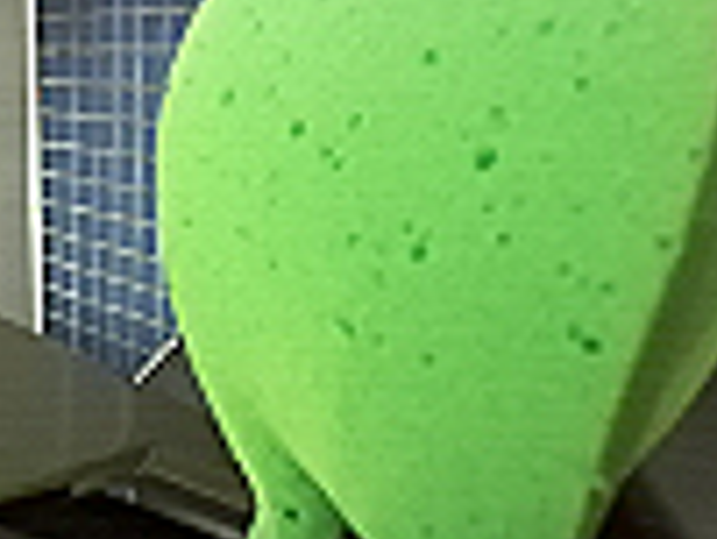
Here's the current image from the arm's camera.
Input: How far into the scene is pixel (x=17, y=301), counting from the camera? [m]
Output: The depth is 1.131 meters.
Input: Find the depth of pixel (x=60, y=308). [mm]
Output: I'd say 1132 millimeters.
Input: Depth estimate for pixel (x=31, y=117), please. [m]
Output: 1.097 meters or so.
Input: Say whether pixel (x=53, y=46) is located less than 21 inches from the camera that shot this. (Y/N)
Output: N
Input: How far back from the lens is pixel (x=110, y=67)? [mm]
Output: Its depth is about 973 millimeters.
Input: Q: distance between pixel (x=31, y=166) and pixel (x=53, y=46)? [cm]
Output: My estimate is 22.6 centimeters.
